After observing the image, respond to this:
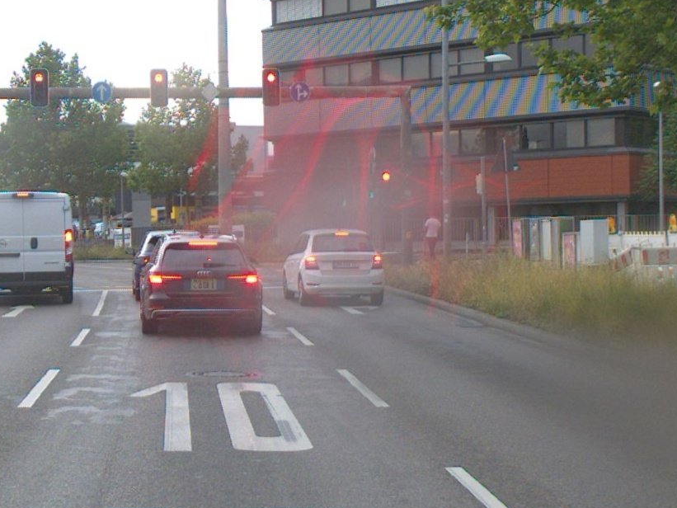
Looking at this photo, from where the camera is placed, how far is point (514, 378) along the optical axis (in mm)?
13837

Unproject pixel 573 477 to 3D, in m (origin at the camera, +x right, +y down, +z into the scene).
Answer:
(1.49, 1.35, 8.57)

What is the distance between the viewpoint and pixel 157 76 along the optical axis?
125 feet

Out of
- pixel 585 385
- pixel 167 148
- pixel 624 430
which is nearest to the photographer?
pixel 624 430

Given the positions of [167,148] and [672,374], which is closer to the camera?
[672,374]

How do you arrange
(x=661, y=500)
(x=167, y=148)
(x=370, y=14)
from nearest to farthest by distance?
(x=661, y=500)
(x=167, y=148)
(x=370, y=14)

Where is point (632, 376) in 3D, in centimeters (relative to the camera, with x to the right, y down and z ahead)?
(308, 122, 1420)

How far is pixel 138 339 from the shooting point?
61.2 ft

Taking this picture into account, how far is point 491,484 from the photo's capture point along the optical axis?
822 cm

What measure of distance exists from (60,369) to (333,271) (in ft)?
39.9

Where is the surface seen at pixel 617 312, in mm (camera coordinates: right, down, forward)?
(3579, 709, 17432)

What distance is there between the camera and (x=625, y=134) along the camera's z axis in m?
64.6

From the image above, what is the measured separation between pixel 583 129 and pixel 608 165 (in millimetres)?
2496

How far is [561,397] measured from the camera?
12.5m

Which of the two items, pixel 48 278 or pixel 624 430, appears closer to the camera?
pixel 624 430

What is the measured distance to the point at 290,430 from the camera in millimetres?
10312

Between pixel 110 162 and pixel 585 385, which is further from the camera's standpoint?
pixel 110 162

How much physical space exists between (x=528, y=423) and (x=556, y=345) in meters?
7.03

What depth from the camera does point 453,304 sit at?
81.1 ft

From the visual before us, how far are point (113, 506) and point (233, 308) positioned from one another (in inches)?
454

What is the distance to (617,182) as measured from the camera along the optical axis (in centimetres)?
6427

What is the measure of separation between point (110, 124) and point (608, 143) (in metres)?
25.4

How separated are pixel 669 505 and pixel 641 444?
225 centimetres
